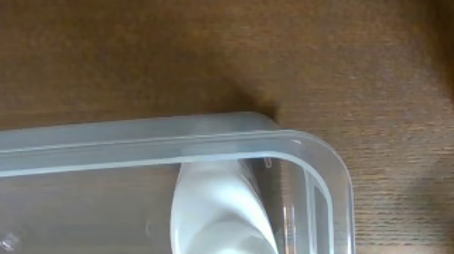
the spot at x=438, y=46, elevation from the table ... 0.0 cm
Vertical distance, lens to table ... 22.5 cm
